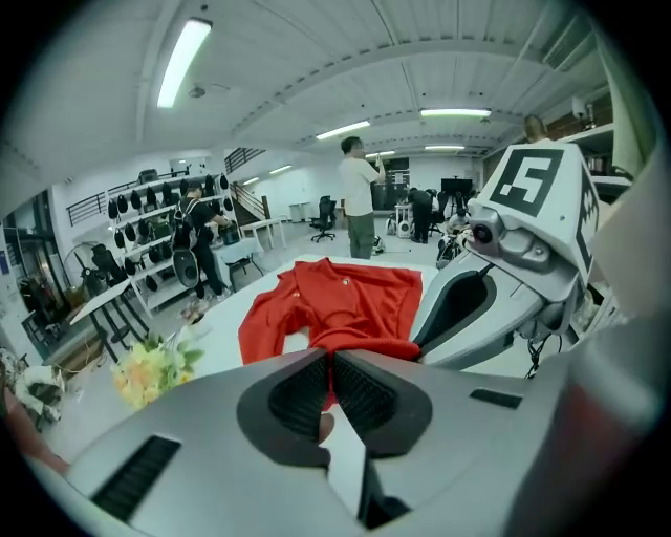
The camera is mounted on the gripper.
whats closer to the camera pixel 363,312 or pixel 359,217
Pixel 363,312

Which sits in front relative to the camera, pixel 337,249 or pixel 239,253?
Pixel 239,253

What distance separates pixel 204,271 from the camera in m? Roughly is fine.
1.7 m

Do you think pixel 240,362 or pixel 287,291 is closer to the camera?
Pixel 240,362

